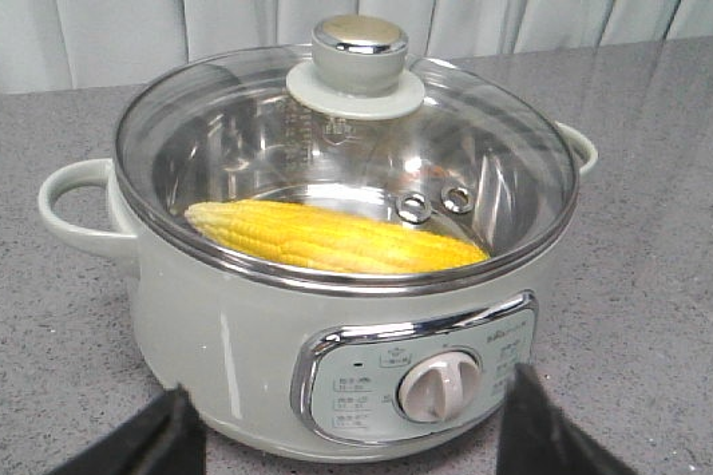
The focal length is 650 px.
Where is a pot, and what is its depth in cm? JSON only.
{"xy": [302, 361], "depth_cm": 28.0}
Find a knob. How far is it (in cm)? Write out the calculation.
Pixel: (442, 384)
Edges: (402, 407), (480, 368)
Size in the image = sqrt((480 - 402)^2 + (407 - 368)^2) = 87 px
True size: about 4.0 cm
Depth = focal length * true size / size in the image = 650 * 4.0 / 87 = 29.9 cm
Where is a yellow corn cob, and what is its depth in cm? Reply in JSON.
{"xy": [315, 237], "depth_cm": 32.0}
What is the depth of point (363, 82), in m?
0.31
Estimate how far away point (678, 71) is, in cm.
84.4
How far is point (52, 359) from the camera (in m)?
0.40
